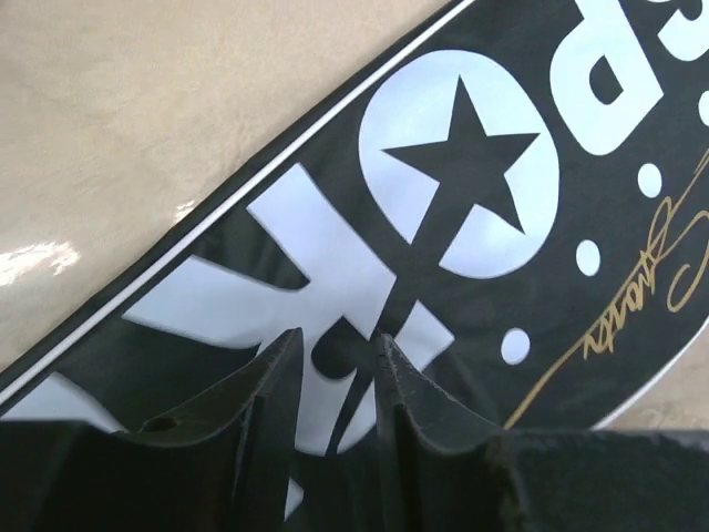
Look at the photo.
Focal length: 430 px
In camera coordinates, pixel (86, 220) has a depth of 15.8 cm.
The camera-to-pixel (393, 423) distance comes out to 8.1 cm.
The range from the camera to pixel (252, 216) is 16.8 cm.
